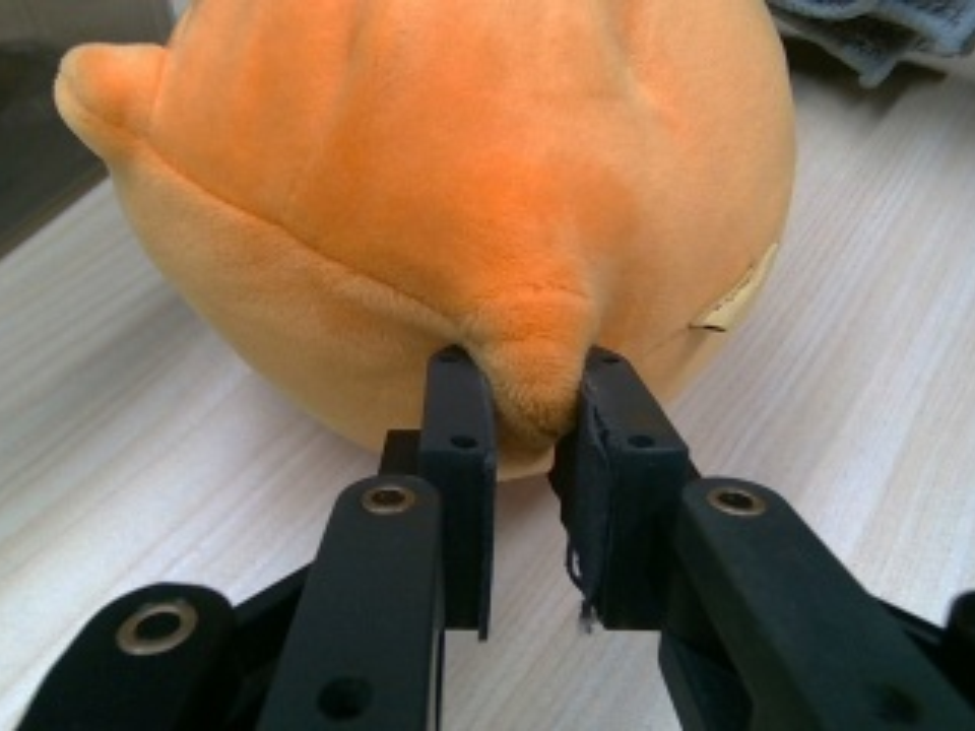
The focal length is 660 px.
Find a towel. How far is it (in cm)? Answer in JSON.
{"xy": [872, 31], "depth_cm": 24.6}
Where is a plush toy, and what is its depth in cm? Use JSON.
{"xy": [425, 175], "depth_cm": 10.6}
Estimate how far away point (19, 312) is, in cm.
19.5
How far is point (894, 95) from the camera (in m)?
0.26
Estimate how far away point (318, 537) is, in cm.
15.1
